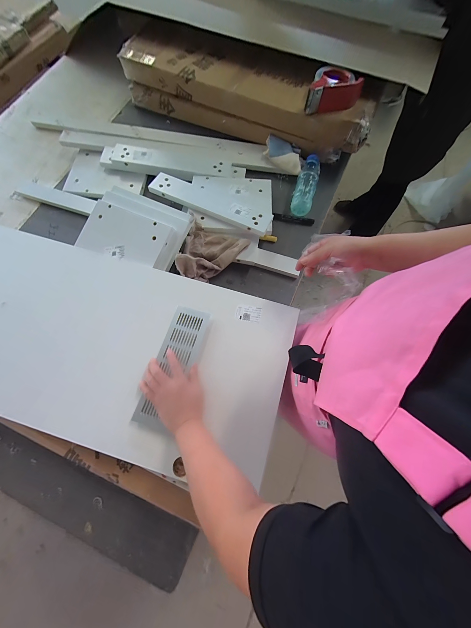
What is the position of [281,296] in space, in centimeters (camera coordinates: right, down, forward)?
(12.9, -4.8, 65.7)

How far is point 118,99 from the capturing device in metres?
0.876

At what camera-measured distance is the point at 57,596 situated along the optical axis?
1.005 m

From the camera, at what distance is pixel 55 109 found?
818 millimetres

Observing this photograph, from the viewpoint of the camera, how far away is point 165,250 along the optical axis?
58.6cm

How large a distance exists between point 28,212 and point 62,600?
61.49 inches

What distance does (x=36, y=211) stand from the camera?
2.344 ft

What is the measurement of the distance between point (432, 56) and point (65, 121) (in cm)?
118.6

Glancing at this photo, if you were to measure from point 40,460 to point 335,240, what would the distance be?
0.779 meters

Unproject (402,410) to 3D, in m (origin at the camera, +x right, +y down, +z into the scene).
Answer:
(0.122, 0.070, 0.171)

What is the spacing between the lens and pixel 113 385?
52.7 centimetres

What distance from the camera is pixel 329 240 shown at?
435 millimetres

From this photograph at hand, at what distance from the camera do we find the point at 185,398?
0.436 metres

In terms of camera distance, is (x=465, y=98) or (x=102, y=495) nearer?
(x=102, y=495)

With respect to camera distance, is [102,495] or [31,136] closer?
[102,495]

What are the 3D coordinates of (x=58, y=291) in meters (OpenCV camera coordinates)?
(-0.423, -0.054, 0.560)

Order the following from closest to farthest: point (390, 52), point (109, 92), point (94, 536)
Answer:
point (94, 536) < point (390, 52) < point (109, 92)

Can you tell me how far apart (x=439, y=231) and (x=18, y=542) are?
1852 mm

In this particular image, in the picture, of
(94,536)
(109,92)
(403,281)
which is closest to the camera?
(403,281)

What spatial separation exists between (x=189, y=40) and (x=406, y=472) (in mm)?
1155

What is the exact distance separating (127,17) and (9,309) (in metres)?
0.995

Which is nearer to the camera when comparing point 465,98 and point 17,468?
point 17,468

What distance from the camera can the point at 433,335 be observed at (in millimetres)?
178
